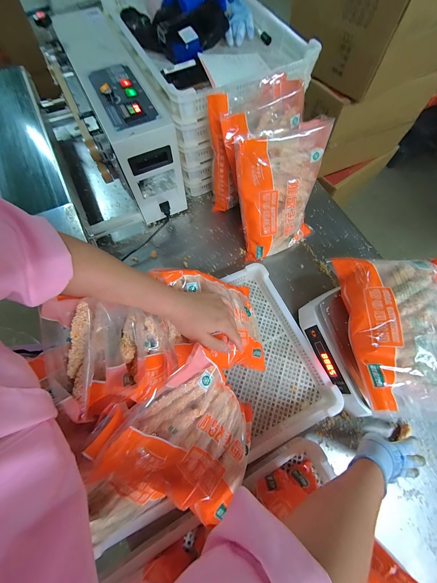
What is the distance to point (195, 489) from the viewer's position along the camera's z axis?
355 millimetres

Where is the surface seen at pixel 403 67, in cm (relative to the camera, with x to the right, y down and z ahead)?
(59.6, -72.0, 70.6)

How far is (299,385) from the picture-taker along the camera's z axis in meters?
0.533

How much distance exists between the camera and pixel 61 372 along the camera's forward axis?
1.094 feet

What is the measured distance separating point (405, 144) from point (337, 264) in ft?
7.489

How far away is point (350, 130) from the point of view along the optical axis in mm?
855

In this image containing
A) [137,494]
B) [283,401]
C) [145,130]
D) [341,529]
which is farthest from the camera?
[283,401]

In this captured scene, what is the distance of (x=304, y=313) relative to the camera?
55.5 cm

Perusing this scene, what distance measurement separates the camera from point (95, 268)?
33.0cm

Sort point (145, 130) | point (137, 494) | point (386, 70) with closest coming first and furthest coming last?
point (137, 494)
point (145, 130)
point (386, 70)

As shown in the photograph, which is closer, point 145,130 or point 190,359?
point 190,359

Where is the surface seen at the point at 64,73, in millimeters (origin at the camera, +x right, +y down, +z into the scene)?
(-393, -556, 559)

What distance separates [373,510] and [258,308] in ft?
1.332

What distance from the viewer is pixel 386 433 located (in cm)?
50.7

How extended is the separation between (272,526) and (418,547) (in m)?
0.494

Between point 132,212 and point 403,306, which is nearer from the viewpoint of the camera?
point 403,306

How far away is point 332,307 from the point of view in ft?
1.631

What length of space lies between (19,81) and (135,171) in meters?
0.525

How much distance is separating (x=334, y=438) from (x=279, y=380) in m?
0.172

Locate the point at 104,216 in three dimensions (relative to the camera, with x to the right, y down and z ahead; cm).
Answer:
(-36.6, -24.1, 70.1)

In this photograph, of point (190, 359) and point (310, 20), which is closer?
point (190, 359)

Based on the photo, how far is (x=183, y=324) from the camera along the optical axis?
1.137 feet

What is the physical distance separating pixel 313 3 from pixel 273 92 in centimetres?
52.6
